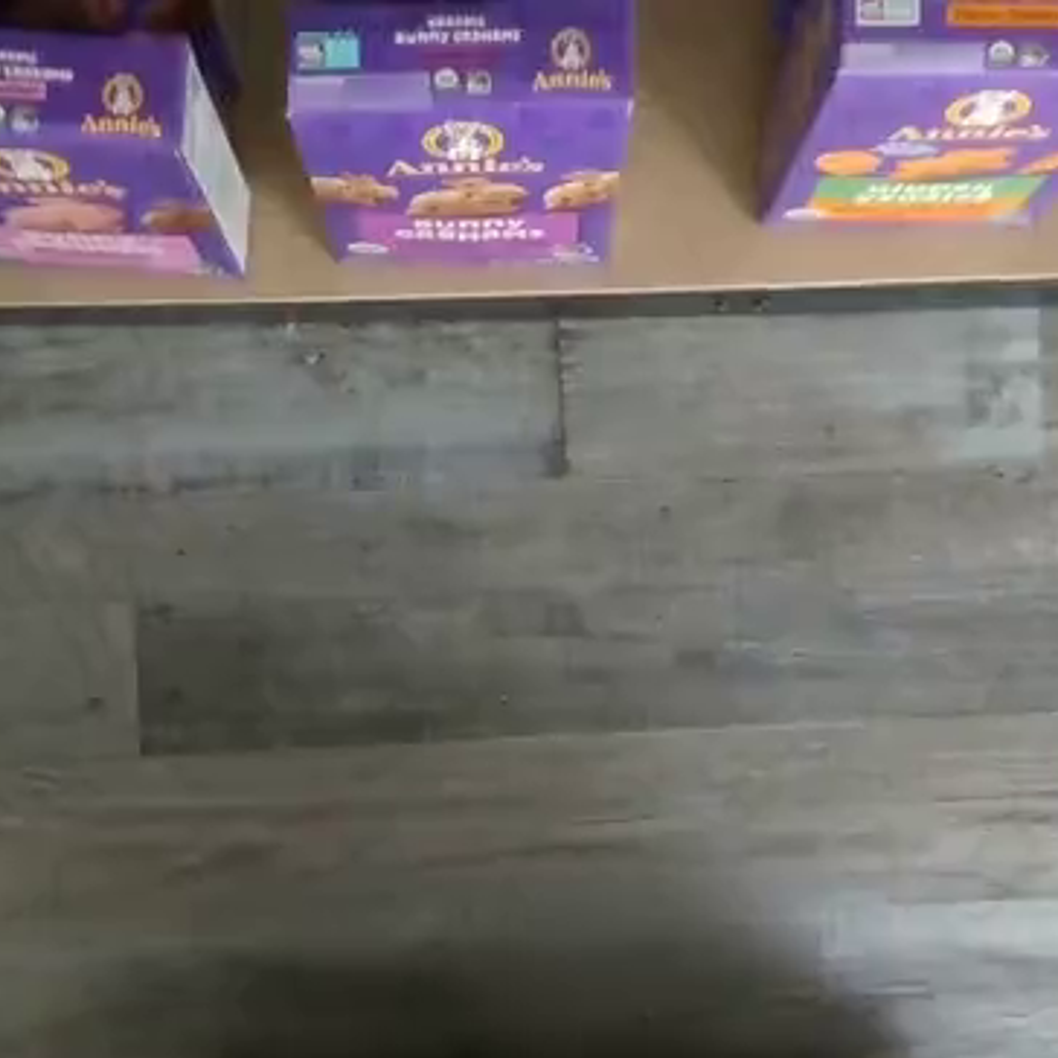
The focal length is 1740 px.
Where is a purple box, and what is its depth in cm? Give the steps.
Pixel: (460, 129)
Edge pixels: (295, 132), (629, 132)
Apparent size = 629 - 295 = 334 px
True size ≈ 13.8 cm
Depth = focal length · true size / apparent size = 1740 · 13.8 / 334 = 71.9 cm
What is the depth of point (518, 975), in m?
0.951
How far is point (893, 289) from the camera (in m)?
0.930
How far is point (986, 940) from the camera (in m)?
0.953
